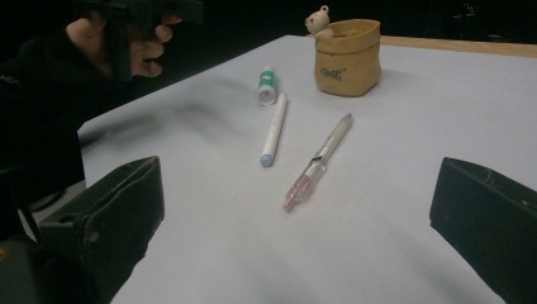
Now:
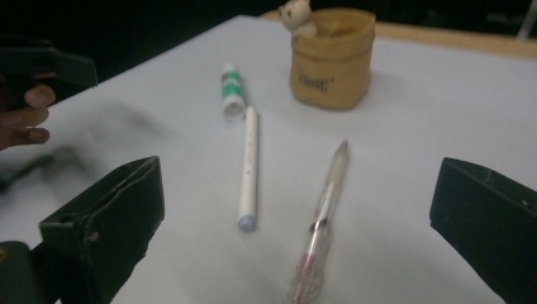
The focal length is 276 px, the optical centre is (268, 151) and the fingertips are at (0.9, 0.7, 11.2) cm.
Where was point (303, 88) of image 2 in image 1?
[323, 78]
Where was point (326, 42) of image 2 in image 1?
[338, 39]
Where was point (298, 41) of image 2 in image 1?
[318, 41]
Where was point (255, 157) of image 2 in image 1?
[279, 124]
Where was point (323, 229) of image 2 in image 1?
[319, 163]
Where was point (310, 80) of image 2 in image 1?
[328, 71]
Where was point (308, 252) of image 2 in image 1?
[305, 174]
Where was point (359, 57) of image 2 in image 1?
[366, 51]
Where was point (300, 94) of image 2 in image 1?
[322, 84]
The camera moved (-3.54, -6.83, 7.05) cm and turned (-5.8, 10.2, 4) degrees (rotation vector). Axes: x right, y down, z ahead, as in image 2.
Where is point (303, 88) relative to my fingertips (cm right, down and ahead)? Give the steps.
Same point in image 1: (323, 78)
Lens distortion: small
With the camera's turn undone = (323, 78) rotated by (5.8, -10.2, -4) degrees = (268, 47)
Disparity in y = 47 − 88 = -41 px
Pixels from centre = 47 − 151 = -104 px
Depth = (focal length × move down − pixels from centre × move ahead) / disparity = (276 × (-6.83) − (-104) × 7.05) / (-41) = (-1885.08 − (-733.2)) / (-41) = -1151.88 / (-41) = 28.1 cm
Right of the camera = (x − centre x) × depth / focal length = (303 − 268) × 28.1 / 276 = 3.6 cm
Down from the camera = (y − centre y) × depth / focal length = (88 − 151) × 28.1 / 276 = -6.4 cm
From the fingertips = (right, down, depth) − fingertips = (3.6, -6.4, 28.1) − (0.9, 0.7, 11.2) = (2.7, -7.1, 16.9) cm
Would closing now pinch that exact spot? no
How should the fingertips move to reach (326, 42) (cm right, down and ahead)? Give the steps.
Same point in image 1: (338, 39)
Lens distortion: small
With the camera's turn undone = (338, 39) rotated by (5.8, -10.2, -4) degrees = (281, 5)
Disparity in x = 281 − 326 = -45 px
Pixels from centre = 281 − 268 = 13 px
Depth = (focal length × move right − pixels from centre × move ahead) / disparity = (276 × (-3.54) − 13 × 7.05) / (-45) = (-977.04 − 91.65) / (-45) = -1068.69 / (-45) = 23.7 cm
Right of the camera = (x − centre x) × depth / focal length = (326 − 268) × 23.7 / 276 = 5.0 cm
Down from the camera = (y − centre y) × depth / focal length = (42 − 151) × 23.7 / 276 = -9.4 cm
From the fingertips = (right, down, depth) − fingertips = (5.0, -9.4, 23.7) − (0.9, 0.7, 11.2) = (4.1, -10.1, 12.5) cm
Would closing now pinch that exact spot? no
